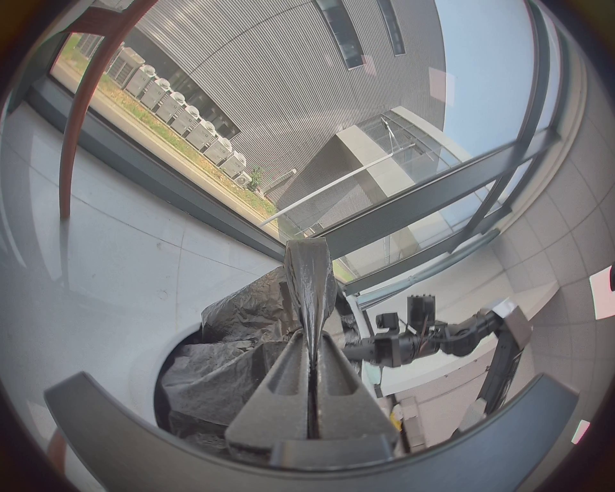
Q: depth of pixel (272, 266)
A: 87.9 centimetres from the camera.
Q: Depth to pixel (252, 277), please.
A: Maybe 68.7 centimetres.
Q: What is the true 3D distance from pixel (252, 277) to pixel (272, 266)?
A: My estimate is 19.8 centimetres.
